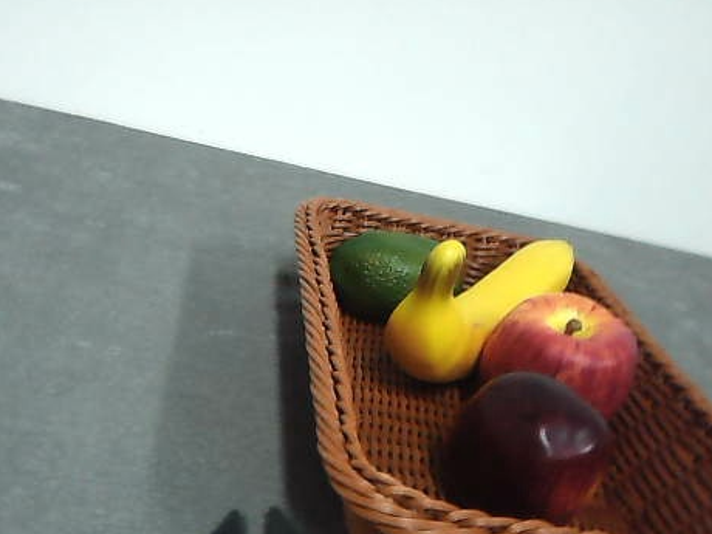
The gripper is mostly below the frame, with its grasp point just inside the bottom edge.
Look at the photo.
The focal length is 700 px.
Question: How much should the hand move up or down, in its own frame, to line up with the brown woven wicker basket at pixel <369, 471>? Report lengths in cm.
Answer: Go 4.3 cm down.

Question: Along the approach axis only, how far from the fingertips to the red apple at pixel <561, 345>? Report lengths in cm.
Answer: Still 20.4 cm.

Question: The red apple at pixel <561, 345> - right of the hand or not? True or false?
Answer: True

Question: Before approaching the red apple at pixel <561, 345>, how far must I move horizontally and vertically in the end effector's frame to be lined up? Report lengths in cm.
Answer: Move the gripper 14.0 cm to the right and 3.7 cm down.

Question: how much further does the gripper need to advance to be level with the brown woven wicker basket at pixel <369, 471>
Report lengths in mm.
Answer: About 98 mm.

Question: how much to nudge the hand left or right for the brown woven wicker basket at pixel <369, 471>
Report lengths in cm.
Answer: Best guess: 3.6 cm to the right.

